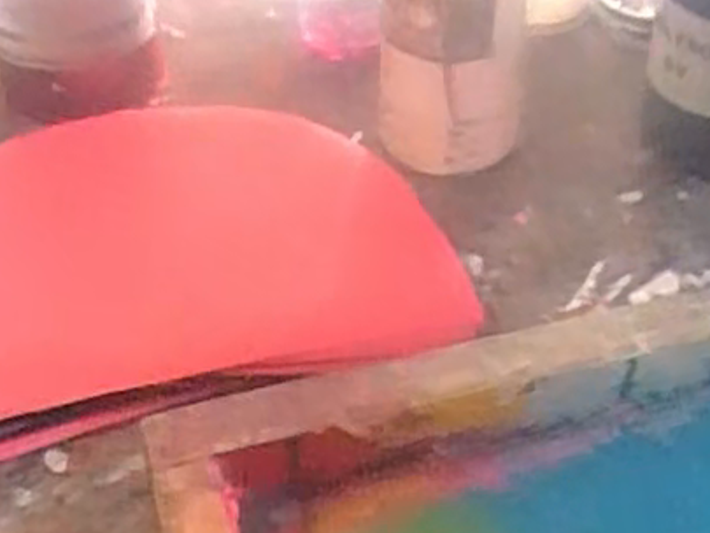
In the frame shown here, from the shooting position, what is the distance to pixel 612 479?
1.698ft

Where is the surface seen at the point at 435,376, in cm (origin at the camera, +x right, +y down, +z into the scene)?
(3.4, 4.6, 51.1)

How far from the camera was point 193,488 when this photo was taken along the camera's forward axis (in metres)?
0.46

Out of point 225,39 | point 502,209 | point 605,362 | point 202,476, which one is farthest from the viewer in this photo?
point 225,39

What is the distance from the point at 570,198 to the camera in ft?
2.21

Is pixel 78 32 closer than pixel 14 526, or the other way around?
pixel 14 526

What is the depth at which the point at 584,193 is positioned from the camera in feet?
2.23

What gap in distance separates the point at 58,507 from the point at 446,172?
30.1 centimetres

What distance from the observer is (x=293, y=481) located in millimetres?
497

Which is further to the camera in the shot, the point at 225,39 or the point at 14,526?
the point at 225,39

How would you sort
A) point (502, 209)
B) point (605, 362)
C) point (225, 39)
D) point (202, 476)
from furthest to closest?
point (225, 39) → point (502, 209) → point (605, 362) → point (202, 476)

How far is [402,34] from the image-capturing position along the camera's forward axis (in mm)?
629

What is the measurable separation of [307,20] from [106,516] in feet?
1.28

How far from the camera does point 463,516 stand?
510 millimetres

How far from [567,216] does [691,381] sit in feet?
0.49

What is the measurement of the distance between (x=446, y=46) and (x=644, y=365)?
0.21 meters

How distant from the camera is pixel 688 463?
0.52m

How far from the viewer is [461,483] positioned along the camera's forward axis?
52.3 centimetres

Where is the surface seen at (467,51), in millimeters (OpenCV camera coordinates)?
(61, -117, 641)

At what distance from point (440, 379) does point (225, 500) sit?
0.11 metres

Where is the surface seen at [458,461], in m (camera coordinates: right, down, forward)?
(0.045, 0.084, 0.524)
